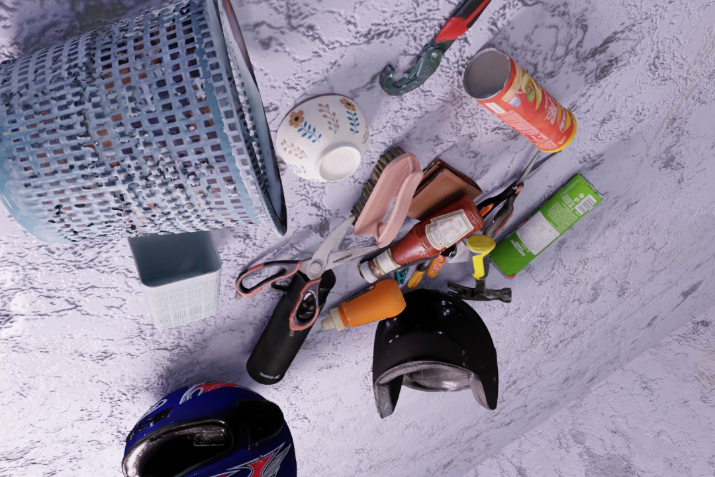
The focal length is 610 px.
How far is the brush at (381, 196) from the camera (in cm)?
84.6
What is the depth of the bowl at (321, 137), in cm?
72.5
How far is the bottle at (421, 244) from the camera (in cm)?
94.4
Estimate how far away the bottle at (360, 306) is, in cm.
106.1
